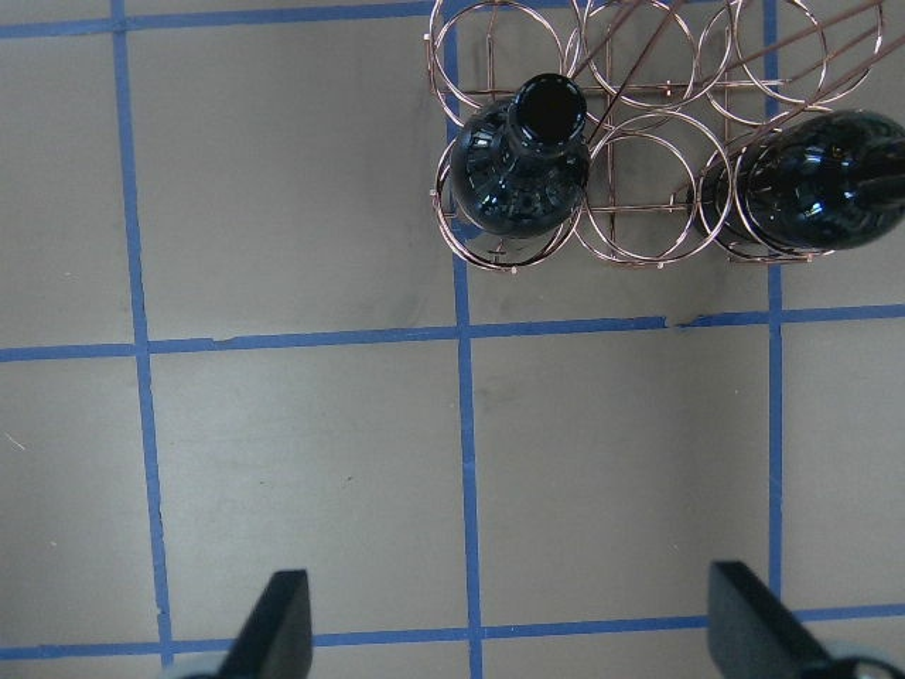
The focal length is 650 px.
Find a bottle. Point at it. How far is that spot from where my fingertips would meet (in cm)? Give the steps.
Where the fingertips would meet: at (505, 581), depth ≈ 16.0 cm
Bottle: at (532, 135), depth ≈ 23.5 cm
Forward = object depth - fingertip depth = 23.5 - 16.0 = 7.5 cm
Right of the fingertips ≈ 1.5 cm
Down from the fingertips ≈ -13.2 cm
Distance = sqrt(forward^2 + right^2 + down^2) = sqrt(7.5^2 + 1.5^2 + (-13.2)^2) = 15.3 cm
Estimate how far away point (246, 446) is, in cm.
50.3
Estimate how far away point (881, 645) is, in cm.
52.1
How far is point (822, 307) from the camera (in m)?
0.498
